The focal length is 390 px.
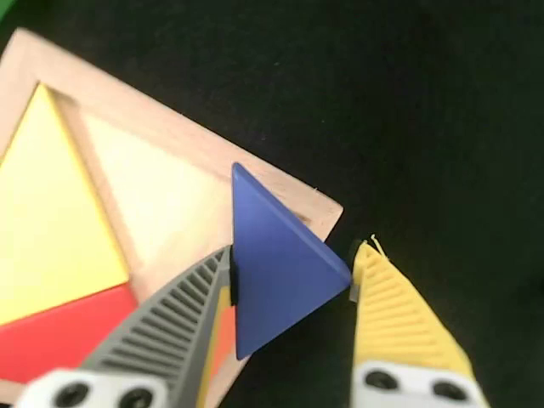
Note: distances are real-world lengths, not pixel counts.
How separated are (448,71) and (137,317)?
5.90 inches

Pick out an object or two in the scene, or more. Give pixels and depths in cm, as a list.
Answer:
- wooden tray [280,183]: 14.7 cm
- yellow triangle [51,230]: 12.7 cm

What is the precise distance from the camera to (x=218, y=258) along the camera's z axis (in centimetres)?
11.6

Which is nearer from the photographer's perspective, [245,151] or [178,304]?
[178,304]

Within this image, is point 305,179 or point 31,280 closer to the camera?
point 31,280

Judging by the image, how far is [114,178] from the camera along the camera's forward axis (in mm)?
131

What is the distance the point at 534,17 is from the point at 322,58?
3.98 inches

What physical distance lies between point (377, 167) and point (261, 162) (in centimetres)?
5.4

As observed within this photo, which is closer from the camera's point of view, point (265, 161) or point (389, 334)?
point (389, 334)

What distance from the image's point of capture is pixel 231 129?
5.50 inches

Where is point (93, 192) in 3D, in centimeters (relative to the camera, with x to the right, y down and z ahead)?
(-5.6, -0.2, 12.9)

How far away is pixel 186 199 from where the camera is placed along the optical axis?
141 millimetres

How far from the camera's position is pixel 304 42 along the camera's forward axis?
139 millimetres

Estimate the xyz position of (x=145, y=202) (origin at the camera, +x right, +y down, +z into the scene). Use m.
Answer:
(-0.041, 0.001, 0.137)

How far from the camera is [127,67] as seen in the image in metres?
0.124

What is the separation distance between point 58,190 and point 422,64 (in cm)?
14.3

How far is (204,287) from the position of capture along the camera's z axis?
0.341ft

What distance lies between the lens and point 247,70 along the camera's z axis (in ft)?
0.444
